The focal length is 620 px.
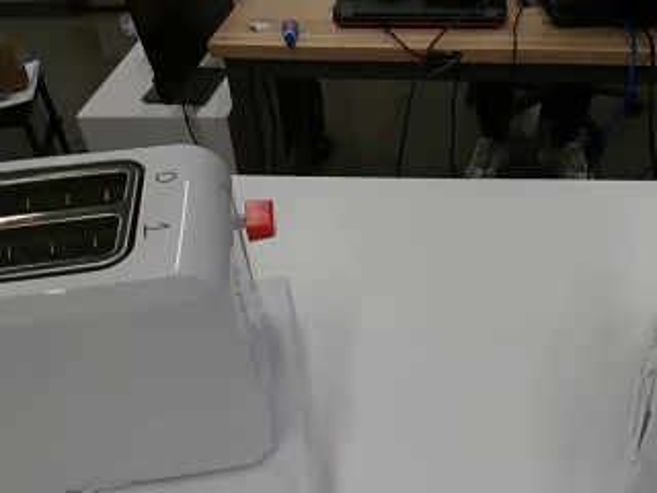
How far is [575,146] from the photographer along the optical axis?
199.0cm

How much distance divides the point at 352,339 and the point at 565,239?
0.898ft

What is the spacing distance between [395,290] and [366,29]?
85.8cm

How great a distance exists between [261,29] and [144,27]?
0.24 m

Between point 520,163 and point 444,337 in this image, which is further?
point 520,163

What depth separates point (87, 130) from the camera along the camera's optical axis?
61.87 inches

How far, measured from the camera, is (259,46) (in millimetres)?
1315

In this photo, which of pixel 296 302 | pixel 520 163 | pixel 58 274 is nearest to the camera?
pixel 58 274

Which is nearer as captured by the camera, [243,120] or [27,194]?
[27,194]

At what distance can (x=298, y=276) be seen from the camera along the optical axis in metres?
0.67

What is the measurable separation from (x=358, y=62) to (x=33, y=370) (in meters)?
1.09

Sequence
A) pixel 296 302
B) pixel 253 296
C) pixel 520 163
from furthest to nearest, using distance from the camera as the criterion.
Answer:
1. pixel 520 163
2. pixel 296 302
3. pixel 253 296

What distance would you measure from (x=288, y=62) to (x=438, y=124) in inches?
45.54

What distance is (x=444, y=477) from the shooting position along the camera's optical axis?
496 millimetres

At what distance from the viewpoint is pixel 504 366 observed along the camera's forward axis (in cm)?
57.2

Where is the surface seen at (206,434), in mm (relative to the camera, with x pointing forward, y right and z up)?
(419, -84, -126)

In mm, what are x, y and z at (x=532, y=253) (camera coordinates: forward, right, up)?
(679, 218, -8)

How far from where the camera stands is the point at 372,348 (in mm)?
596

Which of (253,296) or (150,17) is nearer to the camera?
(253,296)

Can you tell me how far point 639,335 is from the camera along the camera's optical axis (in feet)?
1.93

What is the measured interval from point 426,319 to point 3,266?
386mm

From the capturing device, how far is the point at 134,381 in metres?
0.37

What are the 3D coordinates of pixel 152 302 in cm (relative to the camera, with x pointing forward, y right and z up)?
(33.7, -9.6, -3.0)
